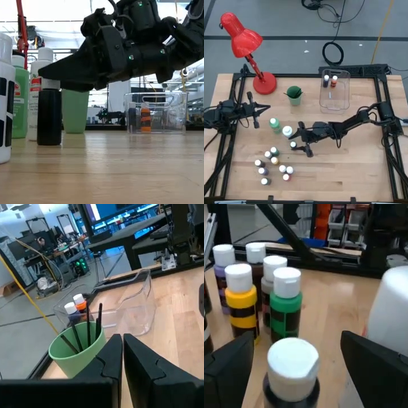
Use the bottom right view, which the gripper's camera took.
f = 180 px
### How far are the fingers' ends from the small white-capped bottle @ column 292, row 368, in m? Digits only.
0.020

